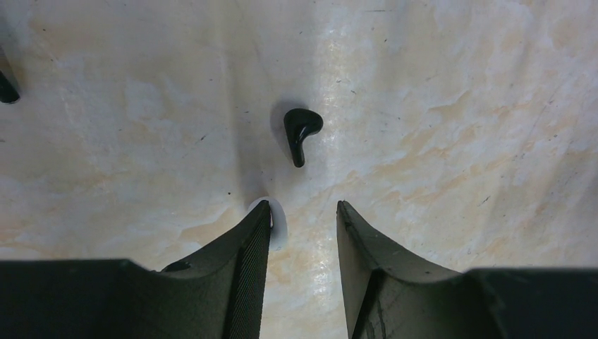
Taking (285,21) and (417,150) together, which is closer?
(285,21)

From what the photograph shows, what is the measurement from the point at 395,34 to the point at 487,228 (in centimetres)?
18.3

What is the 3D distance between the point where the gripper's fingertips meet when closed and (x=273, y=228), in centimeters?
3.4

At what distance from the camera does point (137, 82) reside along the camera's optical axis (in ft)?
0.40

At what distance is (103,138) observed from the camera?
12.6 cm

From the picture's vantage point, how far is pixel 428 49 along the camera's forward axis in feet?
0.50

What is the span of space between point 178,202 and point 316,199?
0.07 metres

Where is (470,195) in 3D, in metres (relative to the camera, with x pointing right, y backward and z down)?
(0.119, -0.218, 0.018)

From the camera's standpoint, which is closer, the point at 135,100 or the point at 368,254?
the point at 368,254

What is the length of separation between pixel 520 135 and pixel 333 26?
15.6 cm

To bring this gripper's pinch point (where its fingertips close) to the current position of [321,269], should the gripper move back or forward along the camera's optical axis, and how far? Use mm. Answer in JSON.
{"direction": "forward", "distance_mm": 57}

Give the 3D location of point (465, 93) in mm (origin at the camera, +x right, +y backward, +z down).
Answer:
(92, -174, -44)

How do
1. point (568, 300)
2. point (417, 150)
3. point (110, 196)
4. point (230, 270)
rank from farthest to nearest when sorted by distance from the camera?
point (417, 150) > point (110, 196) > point (230, 270) > point (568, 300)

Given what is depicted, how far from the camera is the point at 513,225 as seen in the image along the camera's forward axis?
0.834 ft

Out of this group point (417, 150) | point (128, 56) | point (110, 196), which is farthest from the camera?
point (417, 150)

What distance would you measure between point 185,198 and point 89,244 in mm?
51

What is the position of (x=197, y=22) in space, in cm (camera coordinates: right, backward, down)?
(-4.1, -11.7, -5.7)

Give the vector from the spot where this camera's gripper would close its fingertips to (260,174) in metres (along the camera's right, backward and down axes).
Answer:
(-0.022, -0.008, -0.017)

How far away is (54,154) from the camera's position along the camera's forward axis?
0.12 meters

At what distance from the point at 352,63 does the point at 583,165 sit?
0.23 m

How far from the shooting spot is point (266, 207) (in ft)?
0.45

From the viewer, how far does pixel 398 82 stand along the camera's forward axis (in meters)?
0.16

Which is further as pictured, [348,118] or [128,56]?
[348,118]

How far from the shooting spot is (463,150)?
7.66 inches

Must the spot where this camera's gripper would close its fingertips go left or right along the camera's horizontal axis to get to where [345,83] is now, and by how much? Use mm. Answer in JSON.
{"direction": "right", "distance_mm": 20}

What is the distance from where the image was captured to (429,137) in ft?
0.59
